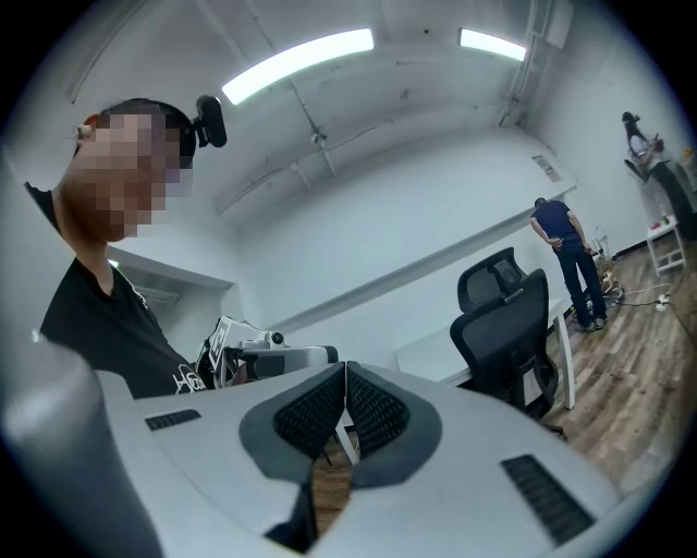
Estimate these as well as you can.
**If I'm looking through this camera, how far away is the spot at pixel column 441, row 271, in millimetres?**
1524 millimetres

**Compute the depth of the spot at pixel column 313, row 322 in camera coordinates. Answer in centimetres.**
170.7 centimetres

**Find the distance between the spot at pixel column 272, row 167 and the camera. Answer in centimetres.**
167.5 centimetres

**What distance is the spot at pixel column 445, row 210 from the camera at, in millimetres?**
1561 millimetres

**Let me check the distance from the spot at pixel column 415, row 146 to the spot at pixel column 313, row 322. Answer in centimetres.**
265.2 centimetres

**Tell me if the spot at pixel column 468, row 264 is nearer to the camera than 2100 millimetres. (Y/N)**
Y

